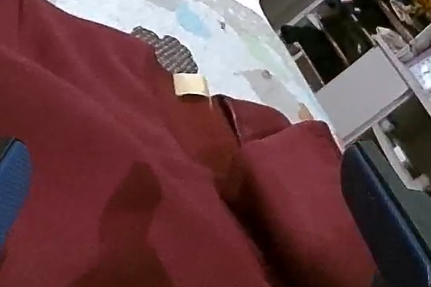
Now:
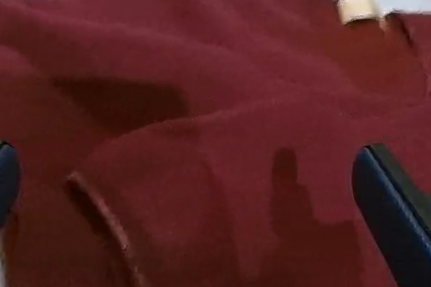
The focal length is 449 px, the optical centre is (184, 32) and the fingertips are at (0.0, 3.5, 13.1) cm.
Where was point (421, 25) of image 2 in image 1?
[244, 112]
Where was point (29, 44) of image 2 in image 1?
out of view
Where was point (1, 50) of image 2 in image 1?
out of view
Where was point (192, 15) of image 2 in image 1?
[50, 55]
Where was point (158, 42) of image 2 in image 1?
[33, 72]
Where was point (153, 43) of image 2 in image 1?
[29, 72]
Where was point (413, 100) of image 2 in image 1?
[232, 179]
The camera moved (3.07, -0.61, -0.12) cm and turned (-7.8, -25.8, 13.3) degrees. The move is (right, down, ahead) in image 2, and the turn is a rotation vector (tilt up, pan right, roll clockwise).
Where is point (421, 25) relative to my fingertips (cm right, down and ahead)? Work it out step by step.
Same point in image 1: (244, 112)
Lens distortion: too large to triangulate
Estimated depth ≈ 31.9 cm
Right of the camera ≈ 18.7 cm
Down from the camera ≈ -0.5 cm
Offset = (right, down, depth) - fingertips = (18.7, -0.5, 31.9) - (0.0, 3.5, 13.1) = (18.7, -4.0, 18.8) cm
Is that point where the fingertips would close? no
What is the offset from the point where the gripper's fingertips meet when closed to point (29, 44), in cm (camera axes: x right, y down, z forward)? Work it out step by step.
Same point in image 1: out of view, so can't triangulate
Estimated depth ≈ 15.7 cm
Right of the camera ≈ -5.7 cm
Down from the camera ≈ 0.5 cm
Offset = (right, down, depth) - fingertips = (-5.7, 0.5, 15.7) - (0.0, 3.5, 13.1) = (-5.7, -3.0, 2.6) cm
Is that point where the fingertips would close? no
